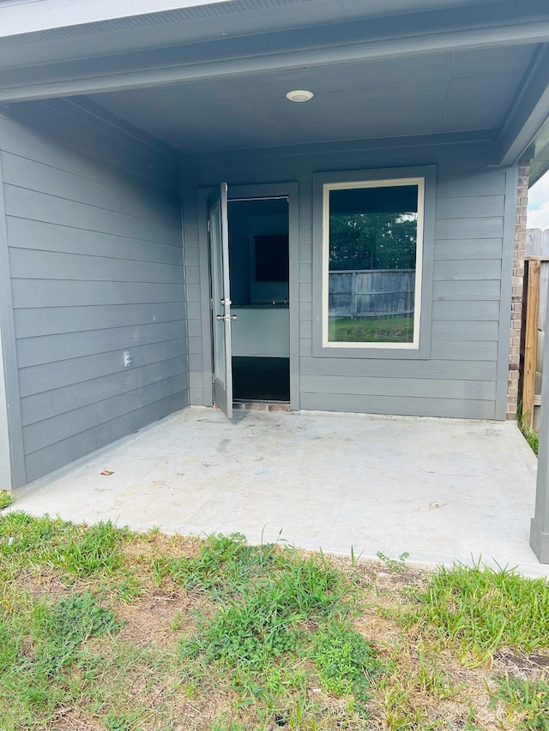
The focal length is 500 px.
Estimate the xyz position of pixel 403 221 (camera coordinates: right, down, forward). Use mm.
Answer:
(1125, -1256, 4340)

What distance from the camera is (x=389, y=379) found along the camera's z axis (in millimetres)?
4488

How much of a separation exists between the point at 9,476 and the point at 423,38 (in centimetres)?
292

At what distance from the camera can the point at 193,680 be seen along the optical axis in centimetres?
151

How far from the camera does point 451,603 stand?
1820 mm

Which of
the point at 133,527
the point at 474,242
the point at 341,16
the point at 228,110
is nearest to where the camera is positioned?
the point at 341,16

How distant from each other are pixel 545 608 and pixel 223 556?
1.24 meters

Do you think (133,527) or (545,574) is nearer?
(545,574)

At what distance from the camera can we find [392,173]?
427 cm

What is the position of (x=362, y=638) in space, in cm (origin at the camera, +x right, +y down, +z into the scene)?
(29, 90, 165)

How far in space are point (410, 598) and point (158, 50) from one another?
2.54 m

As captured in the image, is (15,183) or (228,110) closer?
(15,183)

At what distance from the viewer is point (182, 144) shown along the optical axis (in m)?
4.39

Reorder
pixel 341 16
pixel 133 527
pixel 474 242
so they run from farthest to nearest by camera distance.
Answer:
pixel 474 242
pixel 133 527
pixel 341 16

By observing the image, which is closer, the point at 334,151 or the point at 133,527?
the point at 133,527

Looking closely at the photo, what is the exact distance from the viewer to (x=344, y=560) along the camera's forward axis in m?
2.16

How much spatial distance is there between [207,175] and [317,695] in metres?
4.34

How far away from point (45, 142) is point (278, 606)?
2839 millimetres

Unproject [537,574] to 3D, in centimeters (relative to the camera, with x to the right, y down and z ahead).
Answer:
(106, 84, 200)

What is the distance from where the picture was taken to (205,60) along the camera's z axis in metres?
2.21

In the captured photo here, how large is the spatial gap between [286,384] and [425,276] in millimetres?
2263

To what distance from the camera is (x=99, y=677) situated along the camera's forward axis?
1534 millimetres

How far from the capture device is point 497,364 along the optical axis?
426cm
